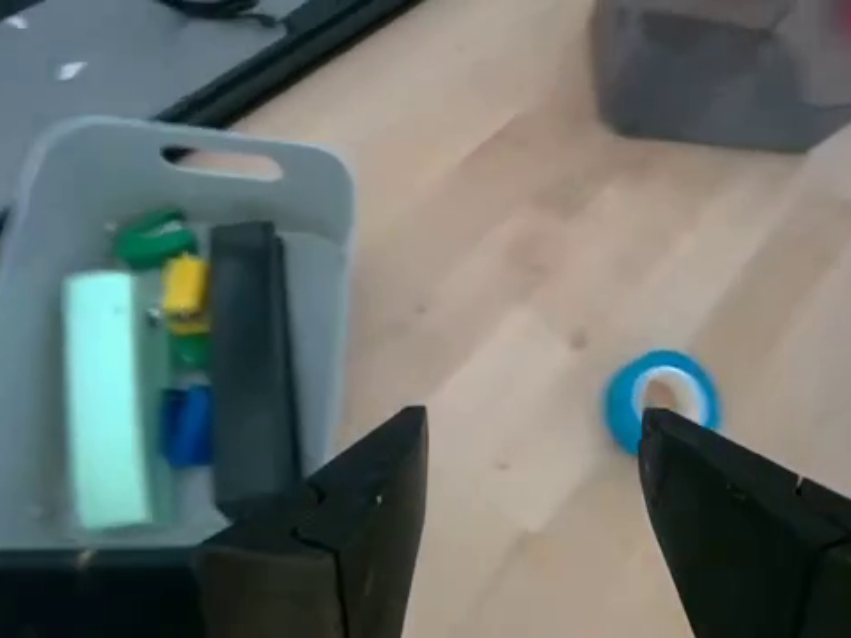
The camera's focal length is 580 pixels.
Q: Would a left-to-right scan of this photo reach the mint-green stapler at (101, 399) before the black stapler at (252, 383)?
A: yes
Q: Scanning sideways across the image, starting from which edge, left or right, would the mint-green stapler at (101, 399) turn up sooner?
A: left
Q: If I widen the canvas only on the side where the black stapler at (252, 383) lies relative to the gripper, do I extend the left or right edge?
A: left
